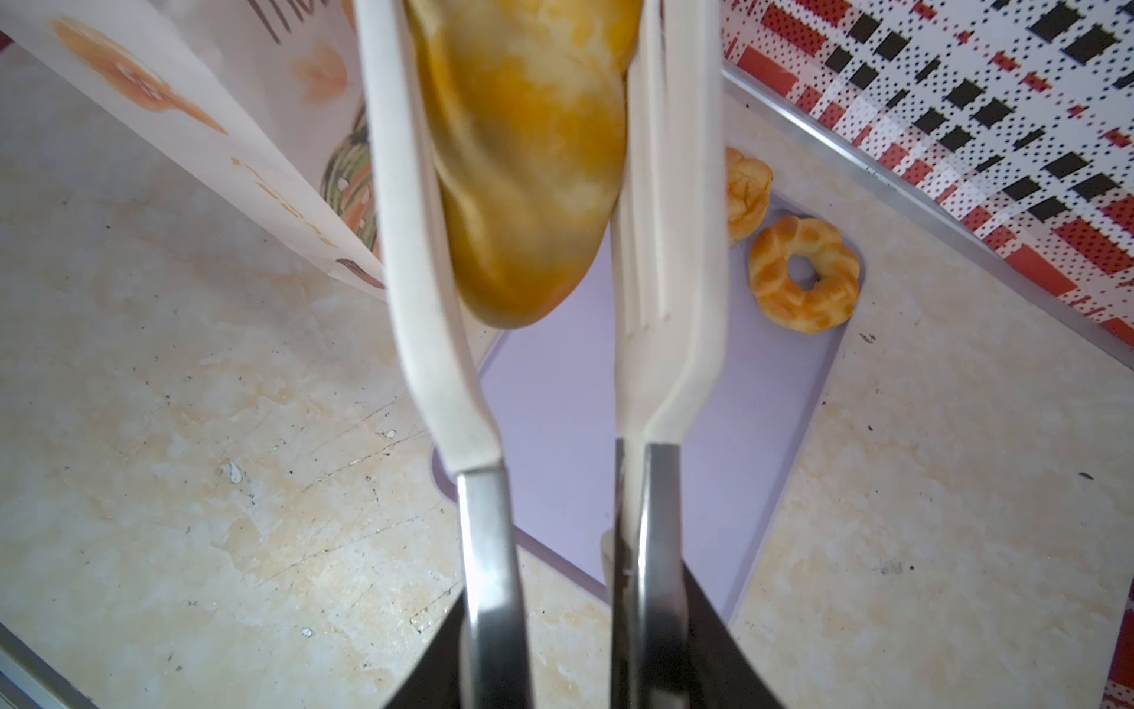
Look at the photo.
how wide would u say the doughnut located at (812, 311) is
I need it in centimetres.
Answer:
9.7 centimeters
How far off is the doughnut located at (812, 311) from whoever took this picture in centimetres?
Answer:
35.1 centimeters
